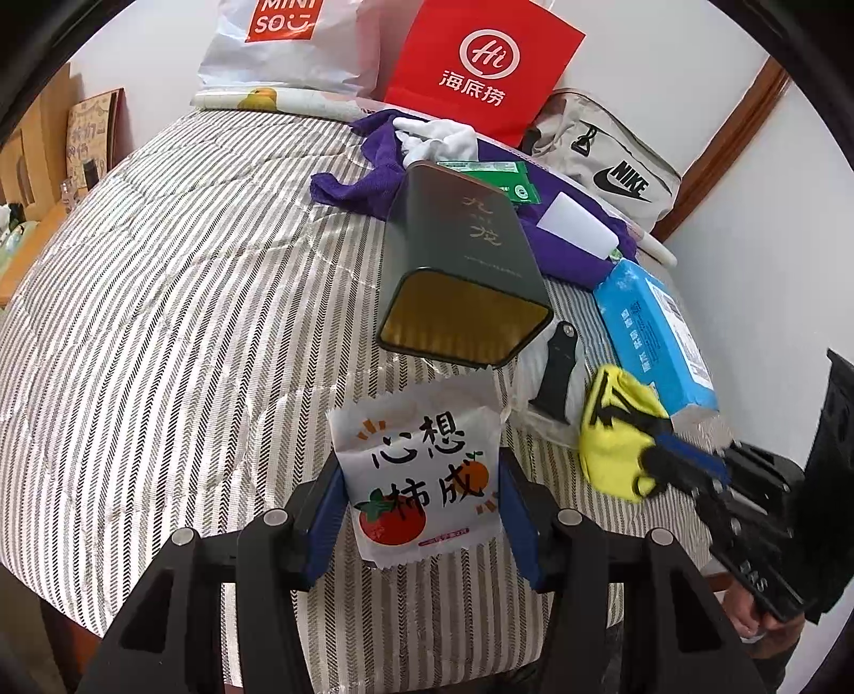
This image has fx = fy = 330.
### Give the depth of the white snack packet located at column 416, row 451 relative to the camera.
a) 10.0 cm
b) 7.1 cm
a

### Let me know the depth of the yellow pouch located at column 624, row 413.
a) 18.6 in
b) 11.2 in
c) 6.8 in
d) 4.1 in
c

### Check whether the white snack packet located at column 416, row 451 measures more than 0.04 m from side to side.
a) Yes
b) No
a

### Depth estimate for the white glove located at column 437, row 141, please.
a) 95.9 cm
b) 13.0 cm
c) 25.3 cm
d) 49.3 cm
c

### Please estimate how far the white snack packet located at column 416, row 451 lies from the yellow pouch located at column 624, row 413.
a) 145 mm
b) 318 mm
a

